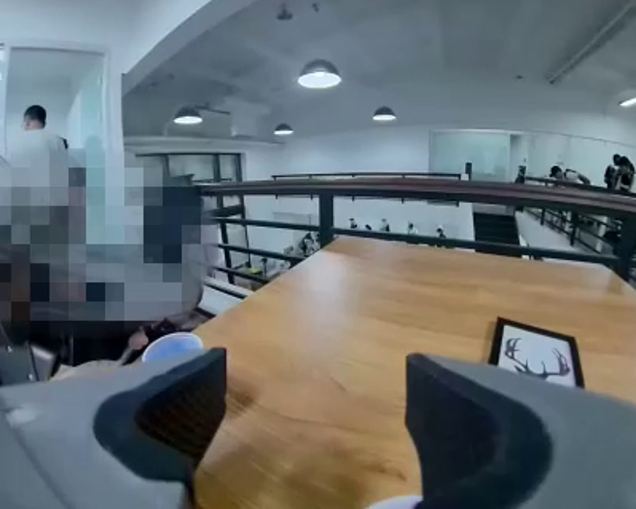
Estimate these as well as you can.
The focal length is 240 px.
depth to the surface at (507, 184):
0.715 meters
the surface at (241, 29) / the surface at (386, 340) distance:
4.321 meters
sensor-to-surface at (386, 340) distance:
0.386 meters
